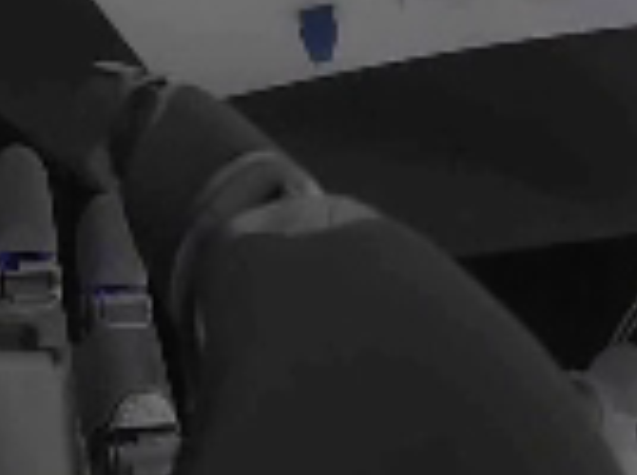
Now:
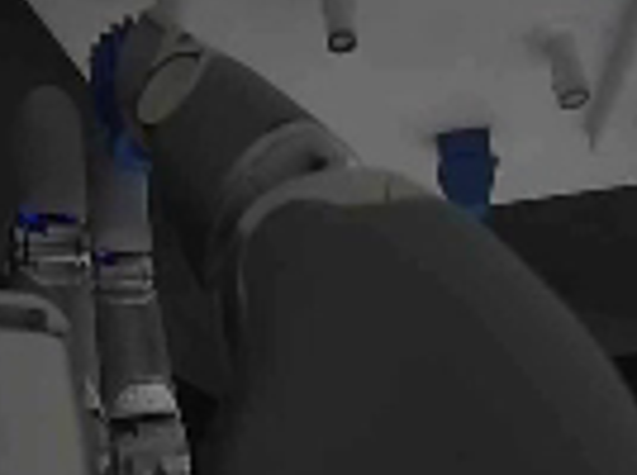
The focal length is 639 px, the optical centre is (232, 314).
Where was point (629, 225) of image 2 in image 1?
[486, 90]
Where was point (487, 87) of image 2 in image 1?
out of view
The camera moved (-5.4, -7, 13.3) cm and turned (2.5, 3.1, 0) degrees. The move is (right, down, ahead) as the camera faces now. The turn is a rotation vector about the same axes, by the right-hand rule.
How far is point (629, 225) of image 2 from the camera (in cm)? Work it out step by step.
Match in image 1: (486, 90)
Lens distortion: too large to triangulate
Estimated depth ≈ 29.7 cm
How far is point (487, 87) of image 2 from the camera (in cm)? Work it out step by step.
Match in image 1: out of view, so can't triangulate
Estimated depth ≈ 19.2 cm
